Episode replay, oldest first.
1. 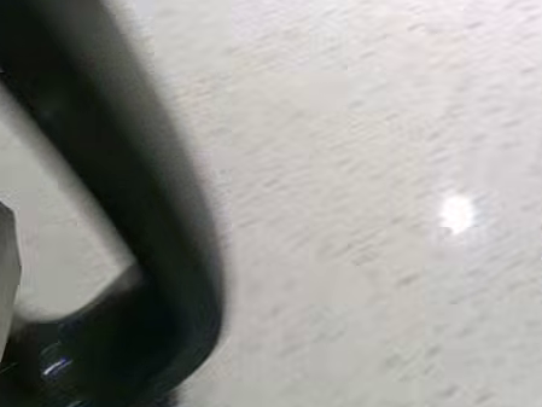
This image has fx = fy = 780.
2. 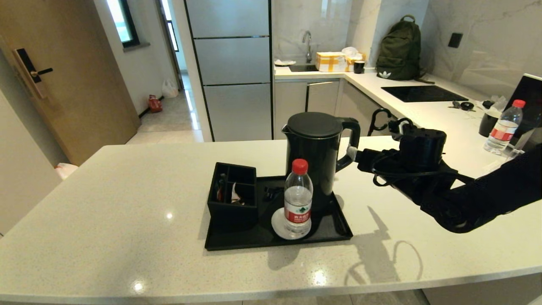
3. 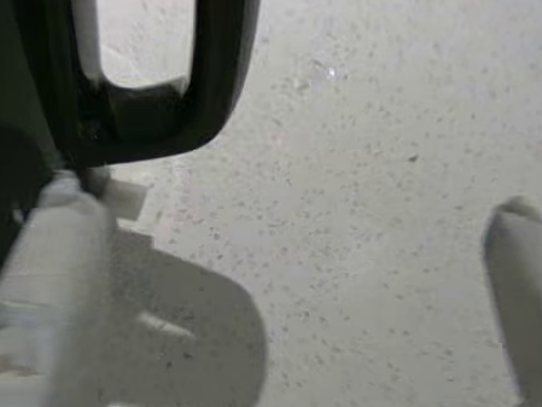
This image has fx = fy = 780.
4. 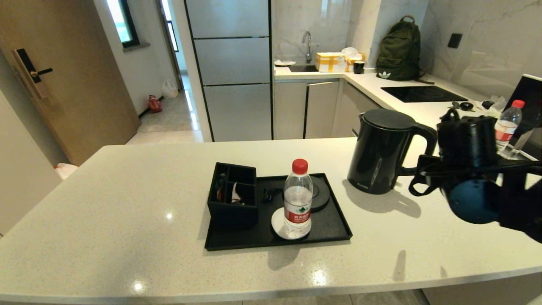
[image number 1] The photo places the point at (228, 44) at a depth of 372mm.
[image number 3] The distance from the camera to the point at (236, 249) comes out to 337mm.
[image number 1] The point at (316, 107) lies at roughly 331mm from the camera.
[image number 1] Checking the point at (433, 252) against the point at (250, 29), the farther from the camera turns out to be the point at (250, 29).
